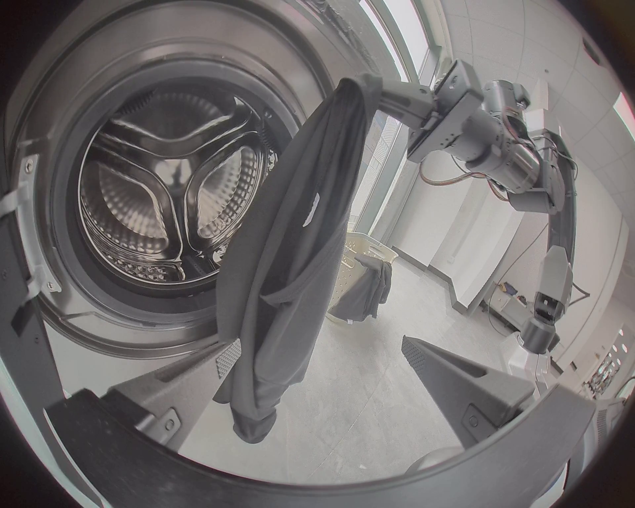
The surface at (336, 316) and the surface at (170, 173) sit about 70.7 cm from each other.
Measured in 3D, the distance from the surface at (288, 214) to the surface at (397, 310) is 114.9 cm.
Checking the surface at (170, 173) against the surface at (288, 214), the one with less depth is the surface at (288, 214).
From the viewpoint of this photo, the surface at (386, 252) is 91.1 cm away.
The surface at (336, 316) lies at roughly 67.4 cm from the camera.
